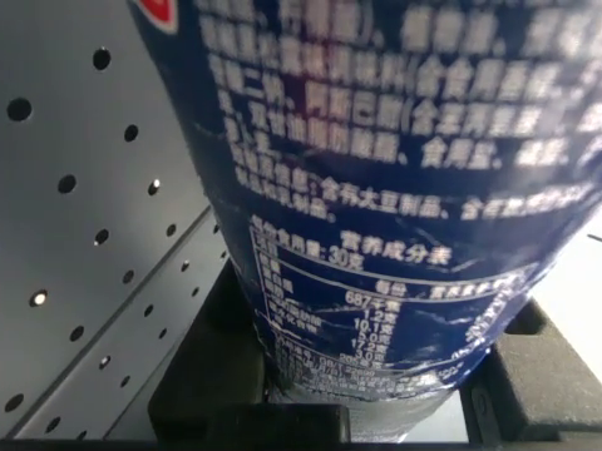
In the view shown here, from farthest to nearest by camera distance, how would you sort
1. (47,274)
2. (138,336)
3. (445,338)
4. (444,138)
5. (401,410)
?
(138,336) → (47,274) → (401,410) → (445,338) → (444,138)

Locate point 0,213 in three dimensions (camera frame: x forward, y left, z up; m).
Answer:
(0.106, 0.073, 0.003)

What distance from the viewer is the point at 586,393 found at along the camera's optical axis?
0.234ft

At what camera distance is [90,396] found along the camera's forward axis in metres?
0.159

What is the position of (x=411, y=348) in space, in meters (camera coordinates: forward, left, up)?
(0.065, -0.018, -0.020)

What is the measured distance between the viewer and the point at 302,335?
6.9 cm

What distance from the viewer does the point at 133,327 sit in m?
0.170

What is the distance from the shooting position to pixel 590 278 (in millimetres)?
244

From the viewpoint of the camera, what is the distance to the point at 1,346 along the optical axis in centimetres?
11.9

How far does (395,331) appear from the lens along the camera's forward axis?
61mm

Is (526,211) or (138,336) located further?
(138,336)

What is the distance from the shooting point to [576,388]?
7.2 centimetres

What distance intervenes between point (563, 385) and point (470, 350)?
0.021 m

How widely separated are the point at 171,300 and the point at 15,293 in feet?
0.249

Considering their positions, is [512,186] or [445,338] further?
[445,338]

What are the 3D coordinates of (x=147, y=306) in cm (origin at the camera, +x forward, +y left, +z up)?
(17.4, 6.3, -3.3)

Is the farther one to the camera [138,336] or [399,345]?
[138,336]

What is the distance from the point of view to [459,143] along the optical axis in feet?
0.122

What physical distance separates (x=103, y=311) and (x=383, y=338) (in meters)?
0.122

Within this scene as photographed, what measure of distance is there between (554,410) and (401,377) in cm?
2.7

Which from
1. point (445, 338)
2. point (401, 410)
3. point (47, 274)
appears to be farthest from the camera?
point (47, 274)

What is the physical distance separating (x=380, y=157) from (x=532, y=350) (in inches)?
2.51

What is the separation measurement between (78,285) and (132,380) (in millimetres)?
63
